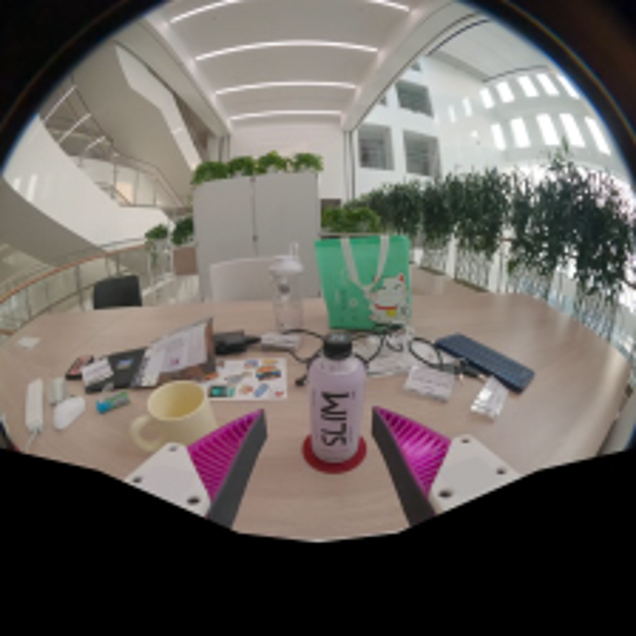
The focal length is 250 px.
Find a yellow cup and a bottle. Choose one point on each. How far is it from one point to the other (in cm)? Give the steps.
Yellow cup: pixel (183, 418), depth ≈ 25.2 cm
Bottle: pixel (336, 381), depth ≈ 25.0 cm
Offset across the image ≈ 19.4 cm
Depth offset = 25.2 - 25.0 = 0.2 cm
Straight-line distance = √(offset across the image² + depth offset²) = √(19.4² + 0.2²) = 19.4 cm
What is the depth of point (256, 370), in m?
0.512
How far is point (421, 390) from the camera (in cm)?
41.6
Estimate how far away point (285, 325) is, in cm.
67.2
